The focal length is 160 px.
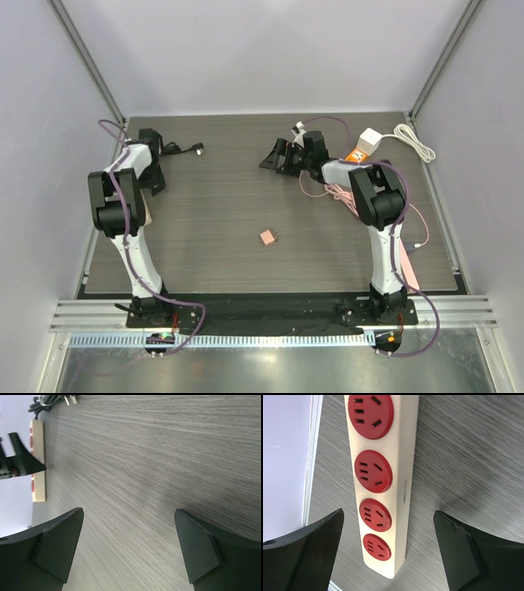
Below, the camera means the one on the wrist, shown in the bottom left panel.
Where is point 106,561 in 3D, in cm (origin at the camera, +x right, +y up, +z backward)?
(-3.9, -10.7, -24.7)

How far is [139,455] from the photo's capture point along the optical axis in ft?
0.619

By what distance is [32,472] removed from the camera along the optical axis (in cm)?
40.9

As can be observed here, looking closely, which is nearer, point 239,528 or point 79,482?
point 239,528

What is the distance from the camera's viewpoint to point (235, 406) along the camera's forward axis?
11.6 cm

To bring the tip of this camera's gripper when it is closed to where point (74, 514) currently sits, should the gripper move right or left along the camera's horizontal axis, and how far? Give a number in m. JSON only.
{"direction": "left", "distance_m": 0.042}

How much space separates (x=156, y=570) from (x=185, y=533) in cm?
7.8

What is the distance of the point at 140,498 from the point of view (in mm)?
190

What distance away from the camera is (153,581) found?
0.178 m

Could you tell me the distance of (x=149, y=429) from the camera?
6.97 inches

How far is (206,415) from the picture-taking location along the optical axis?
0.131 meters

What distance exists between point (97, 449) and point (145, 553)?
6.84 inches

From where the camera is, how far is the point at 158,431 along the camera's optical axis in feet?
0.550

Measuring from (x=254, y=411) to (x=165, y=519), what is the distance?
0.111 metres

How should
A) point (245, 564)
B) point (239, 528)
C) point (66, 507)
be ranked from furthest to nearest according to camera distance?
1. point (66, 507)
2. point (239, 528)
3. point (245, 564)

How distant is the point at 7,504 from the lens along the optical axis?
0.626 meters

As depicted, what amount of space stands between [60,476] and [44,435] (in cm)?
18.5

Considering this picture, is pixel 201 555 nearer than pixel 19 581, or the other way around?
pixel 19 581

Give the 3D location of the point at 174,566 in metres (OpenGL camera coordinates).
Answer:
(0.043, -0.073, -0.157)

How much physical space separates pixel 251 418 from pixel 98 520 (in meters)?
0.226

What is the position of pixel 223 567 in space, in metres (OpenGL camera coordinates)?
(0.042, -0.034, -0.071)

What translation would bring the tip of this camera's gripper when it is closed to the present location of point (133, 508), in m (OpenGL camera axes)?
(0.006, -0.002, -0.049)

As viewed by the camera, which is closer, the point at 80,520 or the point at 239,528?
the point at 239,528

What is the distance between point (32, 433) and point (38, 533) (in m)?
0.489

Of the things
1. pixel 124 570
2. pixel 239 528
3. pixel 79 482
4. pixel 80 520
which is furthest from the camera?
pixel 79 482

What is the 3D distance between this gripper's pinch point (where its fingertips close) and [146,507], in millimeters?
39

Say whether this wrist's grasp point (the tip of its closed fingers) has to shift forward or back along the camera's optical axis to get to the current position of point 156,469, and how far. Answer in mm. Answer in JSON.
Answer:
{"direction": "forward", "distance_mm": 21}
